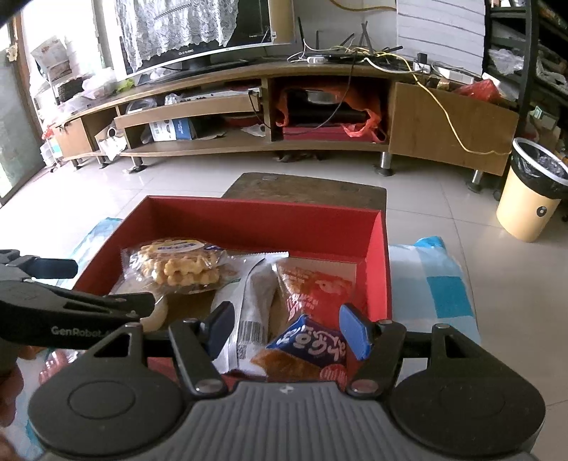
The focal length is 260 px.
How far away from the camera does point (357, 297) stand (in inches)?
9.99

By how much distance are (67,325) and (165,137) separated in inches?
44.77

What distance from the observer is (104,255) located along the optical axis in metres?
0.237

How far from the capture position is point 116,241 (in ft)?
0.840

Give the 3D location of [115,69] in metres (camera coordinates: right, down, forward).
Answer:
(-0.860, -0.898, 0.902)

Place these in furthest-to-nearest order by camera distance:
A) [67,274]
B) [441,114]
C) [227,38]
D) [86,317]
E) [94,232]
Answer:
[227,38]
[441,114]
[94,232]
[67,274]
[86,317]

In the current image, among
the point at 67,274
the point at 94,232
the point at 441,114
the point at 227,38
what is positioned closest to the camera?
the point at 67,274

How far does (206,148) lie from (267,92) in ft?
1.044

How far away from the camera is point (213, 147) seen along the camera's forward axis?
2.978 ft

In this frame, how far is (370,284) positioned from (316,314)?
0.067m

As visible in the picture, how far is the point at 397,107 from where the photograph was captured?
0.649 metres

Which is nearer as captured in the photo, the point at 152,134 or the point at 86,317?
the point at 86,317

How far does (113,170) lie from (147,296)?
54.71 inches

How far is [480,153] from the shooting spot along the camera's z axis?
0.624m

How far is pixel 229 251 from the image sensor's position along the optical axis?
12.46 inches

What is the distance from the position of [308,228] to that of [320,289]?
7.6 centimetres

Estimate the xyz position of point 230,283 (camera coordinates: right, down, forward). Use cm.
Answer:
(-5.3, 3.5, 25.1)

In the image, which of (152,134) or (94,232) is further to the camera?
(152,134)

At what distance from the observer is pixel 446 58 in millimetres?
724

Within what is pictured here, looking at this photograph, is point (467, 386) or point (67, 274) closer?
point (467, 386)

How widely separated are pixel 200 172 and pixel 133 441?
42.41 inches

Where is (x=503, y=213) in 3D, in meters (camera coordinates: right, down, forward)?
(0.741, -0.113, 0.672)

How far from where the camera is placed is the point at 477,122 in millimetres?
576
